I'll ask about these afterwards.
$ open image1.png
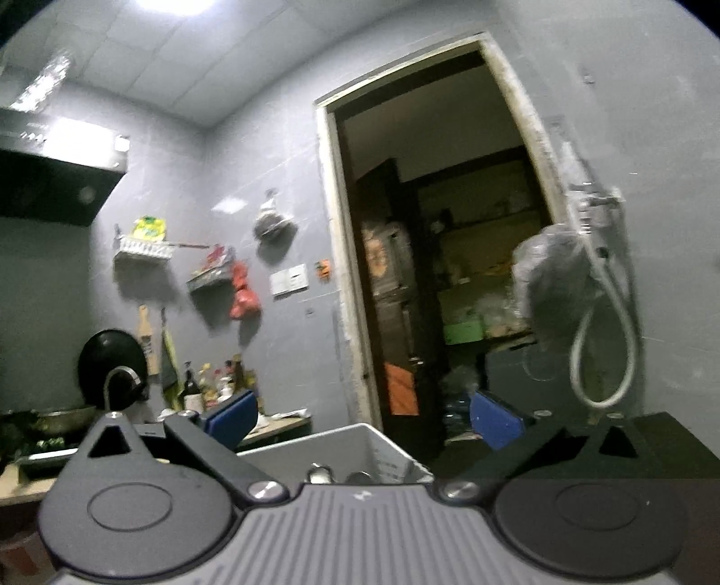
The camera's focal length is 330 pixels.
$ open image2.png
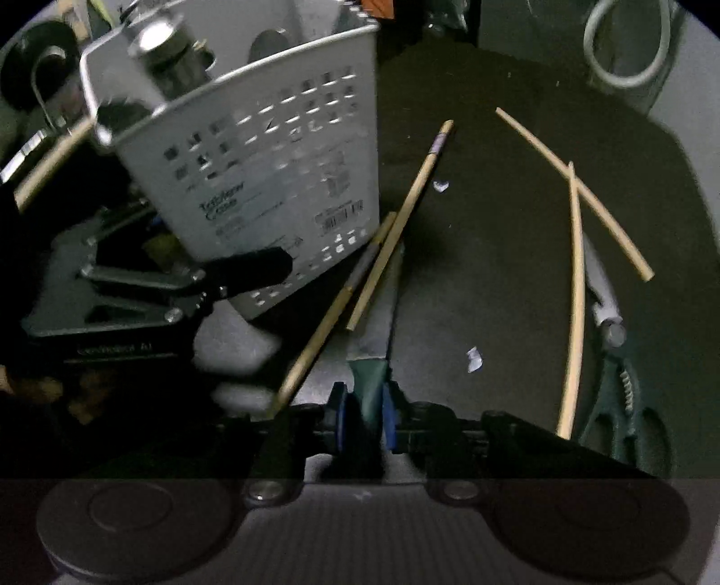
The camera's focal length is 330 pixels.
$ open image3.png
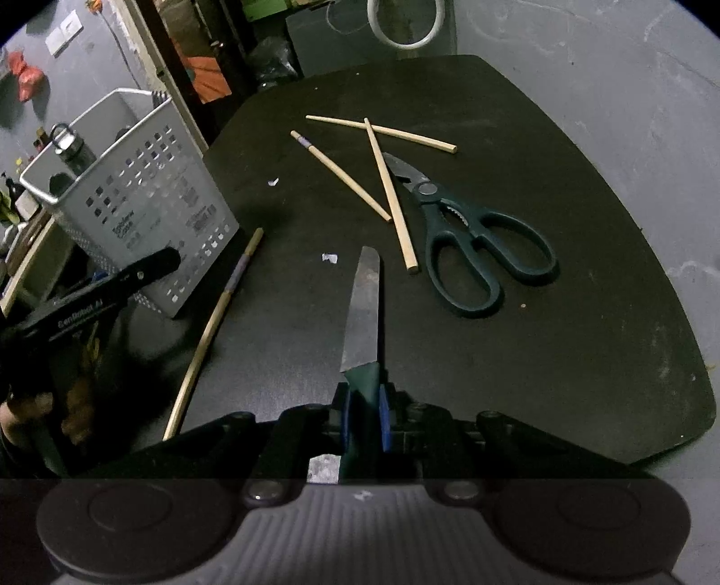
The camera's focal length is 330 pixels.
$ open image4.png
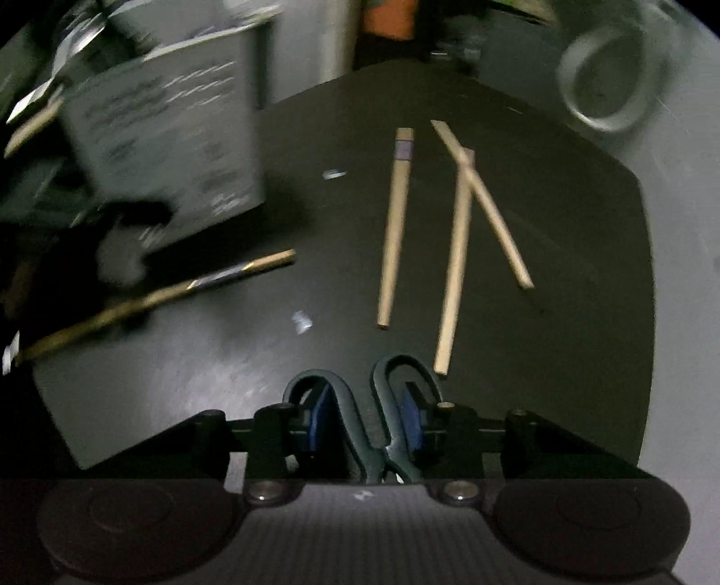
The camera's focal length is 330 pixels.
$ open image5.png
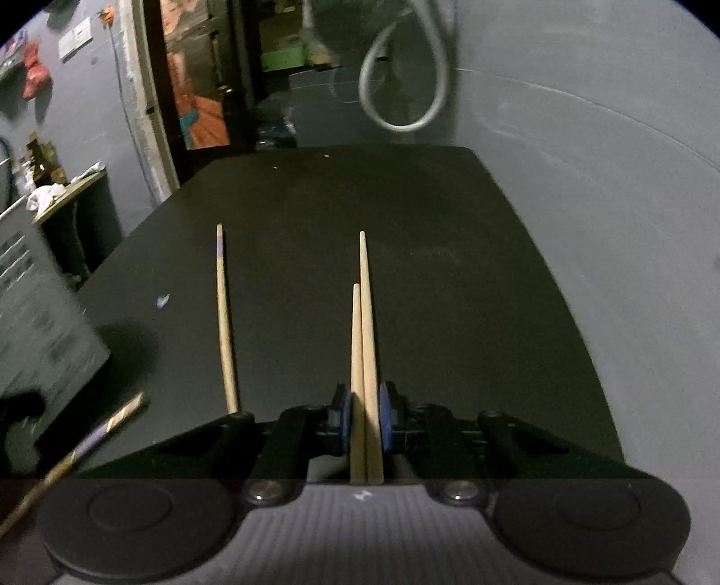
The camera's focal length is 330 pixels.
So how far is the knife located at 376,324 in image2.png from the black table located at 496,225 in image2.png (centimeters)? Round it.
12
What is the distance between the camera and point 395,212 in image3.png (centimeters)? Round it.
24
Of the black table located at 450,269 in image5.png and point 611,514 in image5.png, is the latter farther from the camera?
No.
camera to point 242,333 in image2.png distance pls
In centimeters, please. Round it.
19
